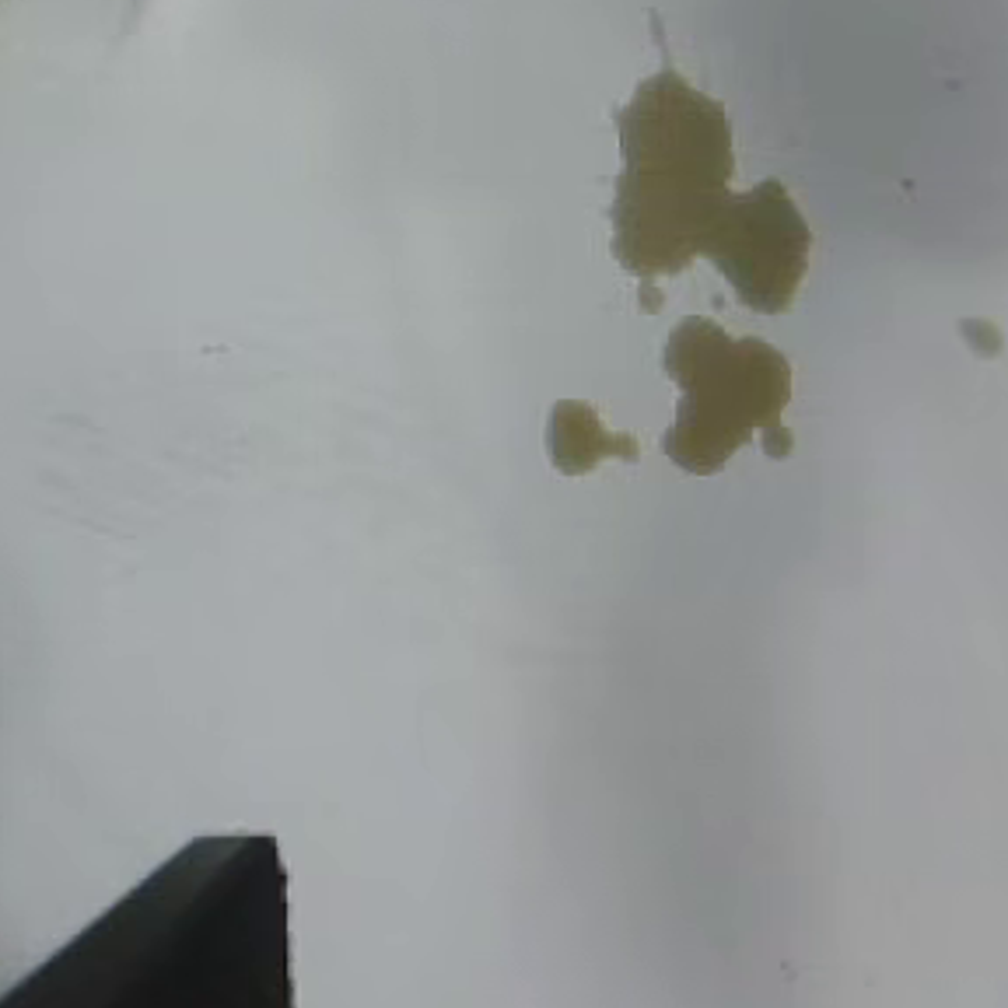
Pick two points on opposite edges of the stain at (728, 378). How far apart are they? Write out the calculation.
True size ≈ 2.7 cm
Opposite edges: (728, 330), (728, 463)
Apparent size = 463 − 330 = 133 px
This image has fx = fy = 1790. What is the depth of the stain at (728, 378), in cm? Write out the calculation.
Depth = focal length × true size / apparent size = 1790 × 2.7 / 133 = 36.3 cm
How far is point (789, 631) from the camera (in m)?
0.36
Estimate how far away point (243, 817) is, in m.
0.43
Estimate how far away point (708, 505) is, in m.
0.36
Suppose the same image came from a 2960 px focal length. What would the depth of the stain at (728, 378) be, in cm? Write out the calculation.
Depth = focal length × true size / apparent size = 2960 × 2.7 / 133 = 60.1 cm
